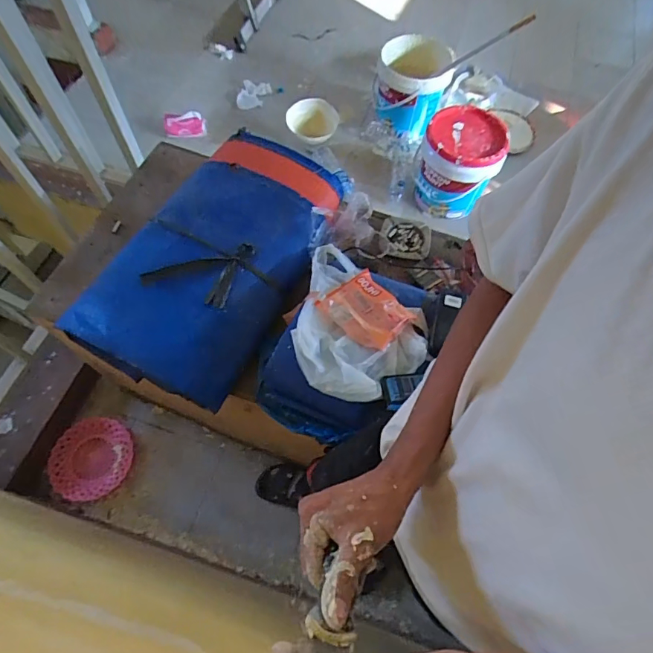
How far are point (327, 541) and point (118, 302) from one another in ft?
2.175

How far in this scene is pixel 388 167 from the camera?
1772 mm

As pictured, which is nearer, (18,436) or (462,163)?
(18,436)

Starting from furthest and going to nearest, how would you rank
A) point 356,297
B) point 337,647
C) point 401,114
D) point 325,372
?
point 401,114 → point 356,297 → point 325,372 → point 337,647

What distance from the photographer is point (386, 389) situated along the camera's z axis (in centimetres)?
76.6

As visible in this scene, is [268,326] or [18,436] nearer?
[268,326]

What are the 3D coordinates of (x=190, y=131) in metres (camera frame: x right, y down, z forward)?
(-0.526, -0.756, 1.750)

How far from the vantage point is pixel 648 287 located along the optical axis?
20.1 centimetres

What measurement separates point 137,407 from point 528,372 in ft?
4.202

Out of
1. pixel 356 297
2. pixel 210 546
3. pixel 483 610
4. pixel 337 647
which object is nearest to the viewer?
pixel 337 647

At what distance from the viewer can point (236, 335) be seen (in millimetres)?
855

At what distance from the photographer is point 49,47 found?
1.977m

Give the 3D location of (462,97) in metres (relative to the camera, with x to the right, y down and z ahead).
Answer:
(0.626, -1.059, 2.085)

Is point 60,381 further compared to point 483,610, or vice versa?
point 60,381

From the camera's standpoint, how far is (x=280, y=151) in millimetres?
937

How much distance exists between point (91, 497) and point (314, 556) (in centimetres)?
115.0

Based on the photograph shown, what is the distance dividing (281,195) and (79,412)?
90.5 centimetres

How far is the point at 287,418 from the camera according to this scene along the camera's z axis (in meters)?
0.829

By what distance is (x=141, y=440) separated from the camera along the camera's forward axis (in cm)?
130.8

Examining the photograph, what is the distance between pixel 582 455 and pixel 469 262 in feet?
2.574

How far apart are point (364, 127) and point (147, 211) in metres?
1.088

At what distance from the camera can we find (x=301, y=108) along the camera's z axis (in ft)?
5.559

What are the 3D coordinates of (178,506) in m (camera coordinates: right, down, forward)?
(-0.402, 0.489, 1.224)
